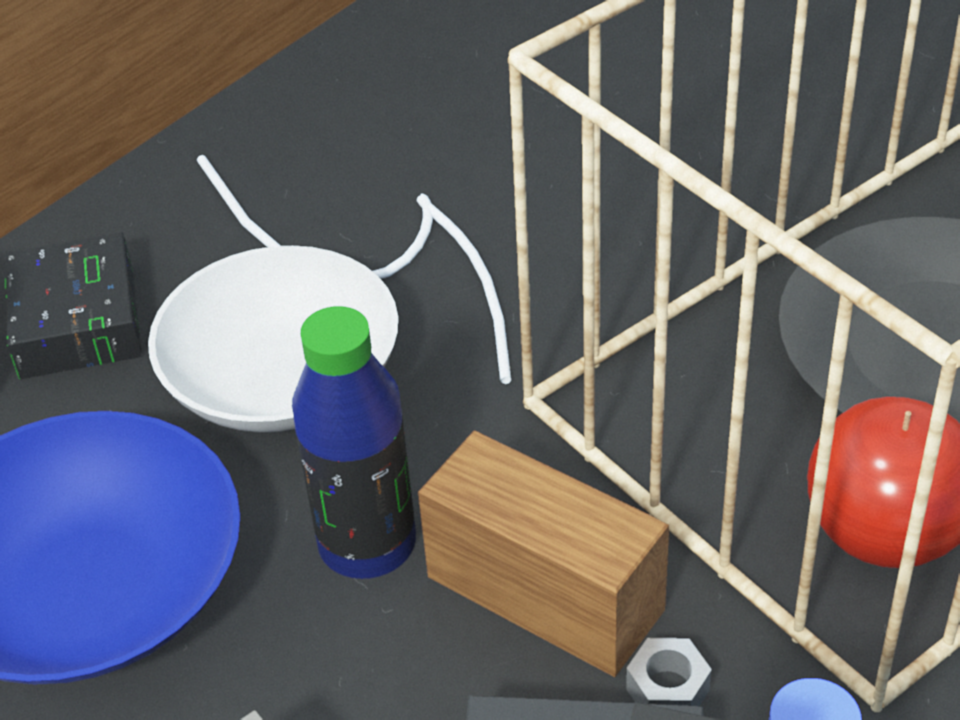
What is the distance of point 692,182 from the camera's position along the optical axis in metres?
0.659

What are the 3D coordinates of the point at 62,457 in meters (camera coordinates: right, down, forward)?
(-0.208, 0.049, 0.843)

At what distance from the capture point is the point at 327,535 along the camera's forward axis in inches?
31.25

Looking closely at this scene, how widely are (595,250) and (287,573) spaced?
0.219m

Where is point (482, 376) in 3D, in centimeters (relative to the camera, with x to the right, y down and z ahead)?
(0.1, 0.9, 90.0)

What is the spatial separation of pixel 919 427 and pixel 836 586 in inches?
3.45

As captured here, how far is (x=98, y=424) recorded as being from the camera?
2.756 feet

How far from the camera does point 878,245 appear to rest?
936 mm

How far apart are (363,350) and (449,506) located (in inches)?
3.35

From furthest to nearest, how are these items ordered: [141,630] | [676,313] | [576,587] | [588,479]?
[676,313] > [588,479] > [141,630] > [576,587]

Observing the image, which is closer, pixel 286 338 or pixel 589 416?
pixel 589 416

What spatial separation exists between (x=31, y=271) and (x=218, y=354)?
0.388 feet

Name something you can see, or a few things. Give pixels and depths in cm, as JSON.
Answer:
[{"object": "nut", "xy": [672, 661], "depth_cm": 75.8}]

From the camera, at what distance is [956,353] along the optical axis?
58.6 cm

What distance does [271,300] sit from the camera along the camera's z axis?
0.930 metres

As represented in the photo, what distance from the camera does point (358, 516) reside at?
0.776m

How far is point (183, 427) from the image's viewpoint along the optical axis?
0.884 meters

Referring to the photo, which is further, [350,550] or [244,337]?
[244,337]
